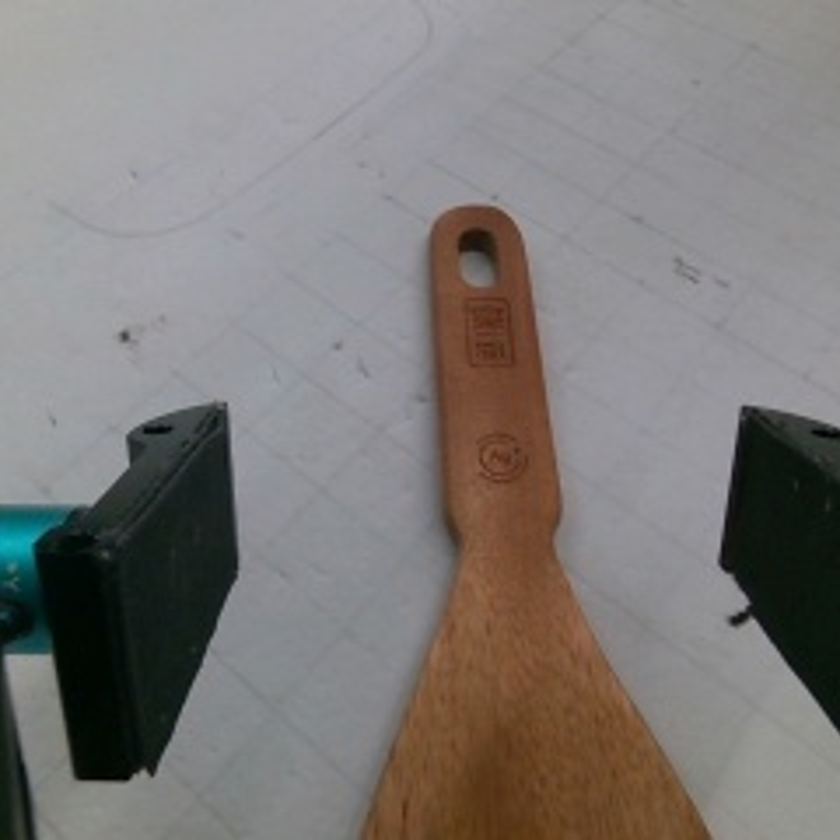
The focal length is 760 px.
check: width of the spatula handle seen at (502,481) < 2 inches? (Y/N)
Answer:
Y.
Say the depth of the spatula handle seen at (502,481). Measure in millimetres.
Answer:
160
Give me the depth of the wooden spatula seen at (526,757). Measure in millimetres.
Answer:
137
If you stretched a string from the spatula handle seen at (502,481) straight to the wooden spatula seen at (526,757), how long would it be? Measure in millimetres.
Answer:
54
